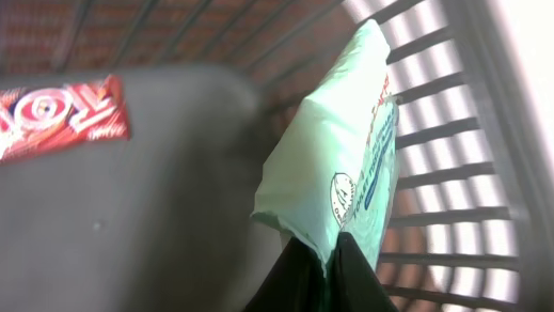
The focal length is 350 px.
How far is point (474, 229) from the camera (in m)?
0.267
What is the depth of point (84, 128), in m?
0.254
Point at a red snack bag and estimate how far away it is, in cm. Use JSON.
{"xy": [30, 122], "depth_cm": 23.2}
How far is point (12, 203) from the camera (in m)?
0.228
